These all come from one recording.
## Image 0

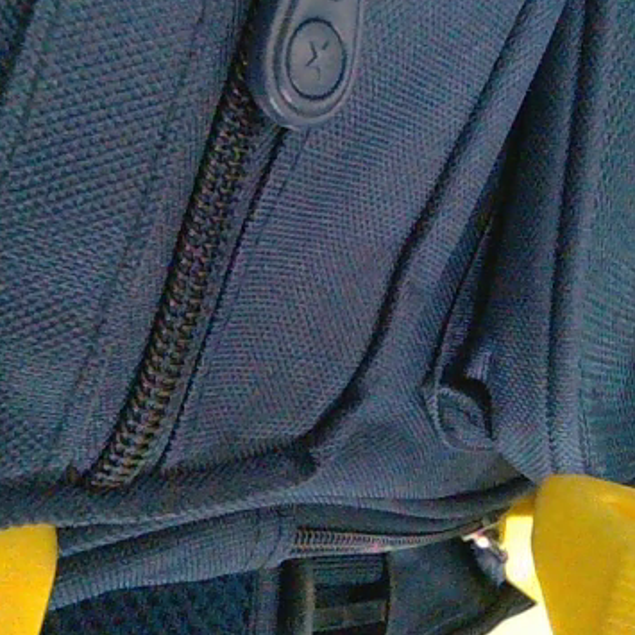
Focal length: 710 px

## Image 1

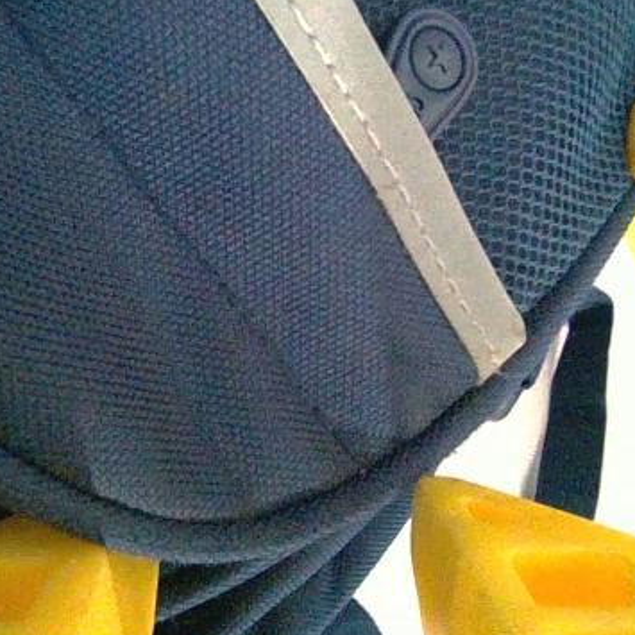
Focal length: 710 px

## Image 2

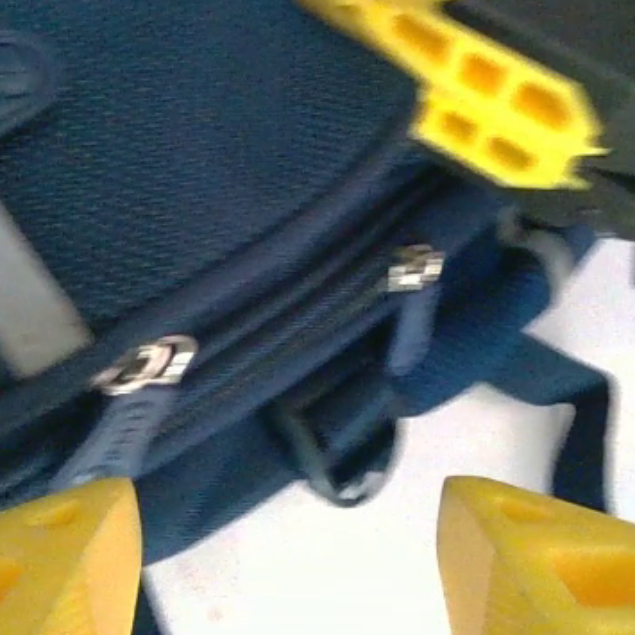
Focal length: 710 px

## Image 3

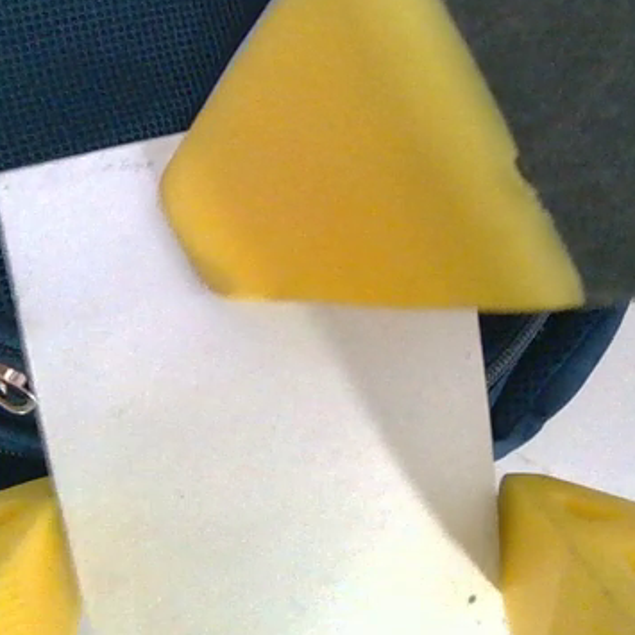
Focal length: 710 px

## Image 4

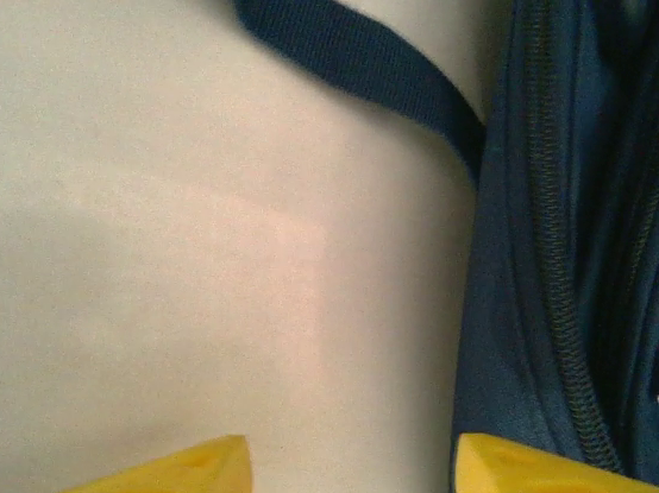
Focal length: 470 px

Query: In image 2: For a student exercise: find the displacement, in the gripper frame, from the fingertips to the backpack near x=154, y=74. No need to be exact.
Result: 1in left; 2in up; 2in forward.
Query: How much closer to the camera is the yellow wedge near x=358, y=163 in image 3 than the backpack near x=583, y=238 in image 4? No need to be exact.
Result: 3in.
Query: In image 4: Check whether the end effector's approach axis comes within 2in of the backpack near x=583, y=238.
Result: Nope.
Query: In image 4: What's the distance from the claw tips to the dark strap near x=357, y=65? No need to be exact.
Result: Roughly 4in.
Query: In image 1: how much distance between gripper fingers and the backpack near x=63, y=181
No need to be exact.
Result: Roughly 2in.
